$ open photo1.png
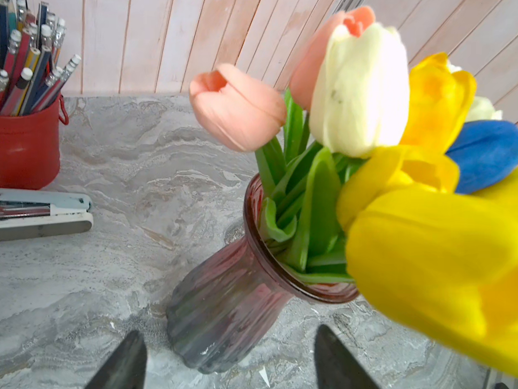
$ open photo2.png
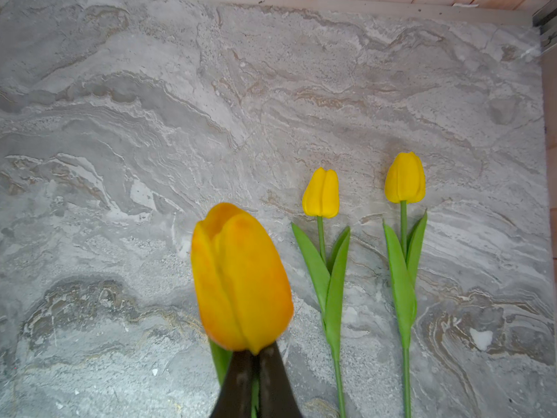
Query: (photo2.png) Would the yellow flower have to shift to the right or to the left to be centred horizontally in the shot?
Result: Left.
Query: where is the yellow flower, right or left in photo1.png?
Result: Right.
